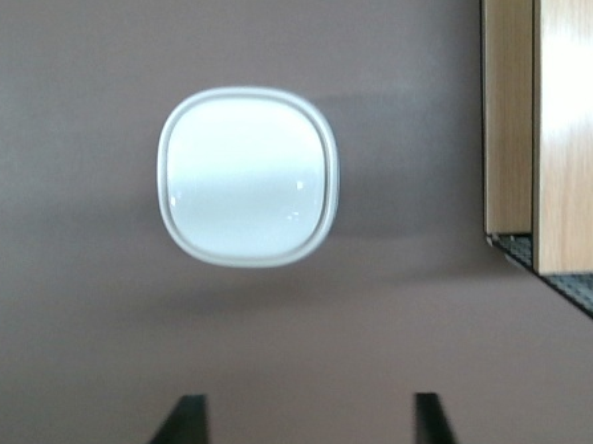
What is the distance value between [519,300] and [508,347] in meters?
0.052

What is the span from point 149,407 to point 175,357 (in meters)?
0.067

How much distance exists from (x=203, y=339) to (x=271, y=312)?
7.9 centimetres

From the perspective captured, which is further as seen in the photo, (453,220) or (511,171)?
(453,220)

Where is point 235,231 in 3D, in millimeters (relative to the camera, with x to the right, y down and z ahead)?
(-44, 7, 381)

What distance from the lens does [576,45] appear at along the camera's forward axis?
0.310 m

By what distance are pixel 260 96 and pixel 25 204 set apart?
1.033 ft

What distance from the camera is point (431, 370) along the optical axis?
0.522 meters

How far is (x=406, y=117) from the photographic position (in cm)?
48.6

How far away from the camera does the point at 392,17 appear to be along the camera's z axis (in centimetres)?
47.4

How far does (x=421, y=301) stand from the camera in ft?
1.682

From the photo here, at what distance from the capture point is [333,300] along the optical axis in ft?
1.719

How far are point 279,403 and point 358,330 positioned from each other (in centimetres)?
11.8

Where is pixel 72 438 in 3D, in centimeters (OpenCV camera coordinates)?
(-24.6, 23.9, 58.3)

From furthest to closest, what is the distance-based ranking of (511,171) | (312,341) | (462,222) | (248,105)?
(312,341)
(462,222)
(511,171)
(248,105)

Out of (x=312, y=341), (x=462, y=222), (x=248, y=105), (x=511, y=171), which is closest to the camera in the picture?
(x=248, y=105)

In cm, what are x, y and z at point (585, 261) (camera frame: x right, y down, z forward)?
(19.7, 2.7, 32.9)

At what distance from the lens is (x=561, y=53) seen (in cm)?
31.1

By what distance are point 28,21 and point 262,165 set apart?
31.3 cm

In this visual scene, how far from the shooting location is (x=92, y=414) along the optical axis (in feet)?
1.890

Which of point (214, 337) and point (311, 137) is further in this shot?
point (214, 337)

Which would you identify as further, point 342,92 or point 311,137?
point 342,92

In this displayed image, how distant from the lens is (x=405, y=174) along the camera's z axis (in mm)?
495
